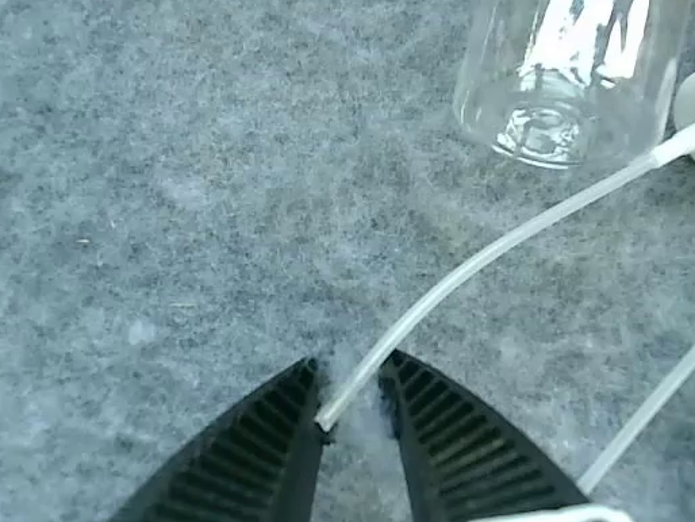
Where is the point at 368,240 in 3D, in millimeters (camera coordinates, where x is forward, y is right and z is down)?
(142, 5, -5)

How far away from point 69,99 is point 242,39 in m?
0.04

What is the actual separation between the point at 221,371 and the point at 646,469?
0.311 feet

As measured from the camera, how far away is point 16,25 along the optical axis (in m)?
0.16

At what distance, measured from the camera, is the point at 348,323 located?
138 millimetres

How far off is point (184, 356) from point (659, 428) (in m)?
0.10

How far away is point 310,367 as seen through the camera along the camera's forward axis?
131 mm

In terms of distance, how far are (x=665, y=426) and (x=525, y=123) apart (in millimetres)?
74

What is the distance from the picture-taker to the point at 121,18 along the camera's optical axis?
0.518 ft

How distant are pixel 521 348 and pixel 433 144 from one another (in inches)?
2.03

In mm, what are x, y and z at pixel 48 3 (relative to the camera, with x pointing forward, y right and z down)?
(160, -76, -65)

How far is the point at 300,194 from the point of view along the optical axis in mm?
145

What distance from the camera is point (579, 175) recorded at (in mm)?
140

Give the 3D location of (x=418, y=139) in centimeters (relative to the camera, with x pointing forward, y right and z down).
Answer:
(14.5, 1.7, -2.9)

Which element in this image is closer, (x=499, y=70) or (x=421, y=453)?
(x=421, y=453)

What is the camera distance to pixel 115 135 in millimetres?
152

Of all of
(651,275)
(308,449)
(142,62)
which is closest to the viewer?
(308,449)

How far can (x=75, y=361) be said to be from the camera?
0.14m

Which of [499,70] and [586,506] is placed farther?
[499,70]

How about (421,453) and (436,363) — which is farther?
(436,363)

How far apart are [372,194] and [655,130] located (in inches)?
2.64

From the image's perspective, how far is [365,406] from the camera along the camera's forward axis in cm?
13.5

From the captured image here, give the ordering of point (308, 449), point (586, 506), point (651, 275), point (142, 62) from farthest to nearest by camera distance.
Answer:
point (142, 62)
point (651, 275)
point (308, 449)
point (586, 506)
